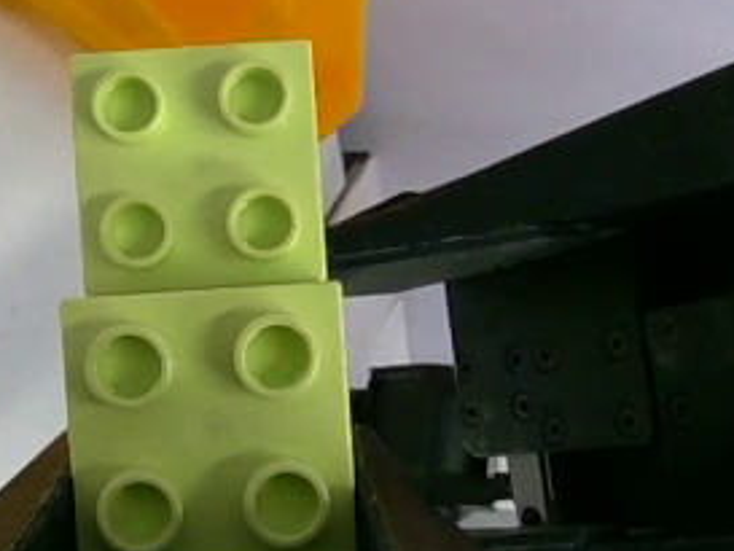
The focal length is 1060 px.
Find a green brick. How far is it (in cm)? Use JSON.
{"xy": [205, 399], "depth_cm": 12.4}
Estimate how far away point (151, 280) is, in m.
0.132
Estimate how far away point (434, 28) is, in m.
0.746
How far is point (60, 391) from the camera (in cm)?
44.5
